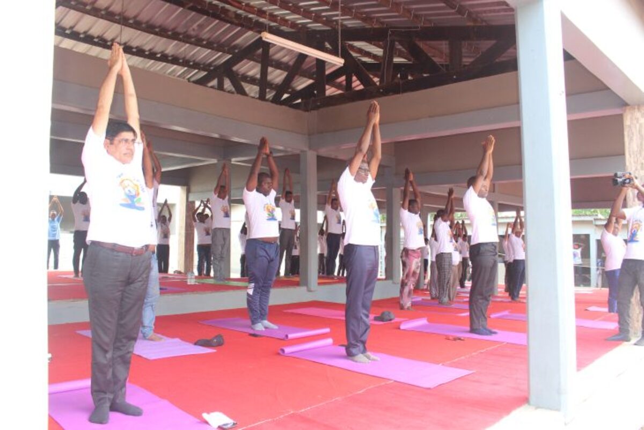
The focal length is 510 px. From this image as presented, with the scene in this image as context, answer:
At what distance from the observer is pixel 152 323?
16.4ft

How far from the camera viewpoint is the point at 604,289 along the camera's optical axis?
1423 cm

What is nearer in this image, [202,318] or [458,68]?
[202,318]

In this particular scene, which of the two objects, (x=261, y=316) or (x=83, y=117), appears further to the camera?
(x=83, y=117)

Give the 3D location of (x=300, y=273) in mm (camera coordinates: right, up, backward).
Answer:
(-391, -1051, -9133)

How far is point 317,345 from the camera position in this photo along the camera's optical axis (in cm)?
474

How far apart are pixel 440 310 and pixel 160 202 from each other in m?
10.9

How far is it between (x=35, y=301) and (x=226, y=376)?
2379 mm

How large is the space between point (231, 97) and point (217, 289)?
10.1 feet

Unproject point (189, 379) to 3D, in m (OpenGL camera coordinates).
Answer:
(-0.94, -1.17, -3.62)

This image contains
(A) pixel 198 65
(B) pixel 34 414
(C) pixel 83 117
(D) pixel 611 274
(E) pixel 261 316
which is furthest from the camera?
(A) pixel 198 65

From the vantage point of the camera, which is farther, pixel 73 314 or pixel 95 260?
pixel 73 314

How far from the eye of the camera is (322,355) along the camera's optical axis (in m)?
4.44

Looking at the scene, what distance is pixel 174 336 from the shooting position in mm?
5402

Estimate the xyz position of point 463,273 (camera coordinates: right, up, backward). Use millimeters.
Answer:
(3806, -1574, -13680)

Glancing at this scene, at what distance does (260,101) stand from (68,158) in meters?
5.06

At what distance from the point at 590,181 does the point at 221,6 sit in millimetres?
10676

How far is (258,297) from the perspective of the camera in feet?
18.4

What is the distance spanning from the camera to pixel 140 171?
289 cm

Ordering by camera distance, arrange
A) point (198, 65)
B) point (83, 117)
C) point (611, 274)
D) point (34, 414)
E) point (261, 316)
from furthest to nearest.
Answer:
1. point (198, 65)
2. point (83, 117)
3. point (611, 274)
4. point (261, 316)
5. point (34, 414)

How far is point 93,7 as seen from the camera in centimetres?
808

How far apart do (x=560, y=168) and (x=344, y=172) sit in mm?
1728

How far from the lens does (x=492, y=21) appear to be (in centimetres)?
819
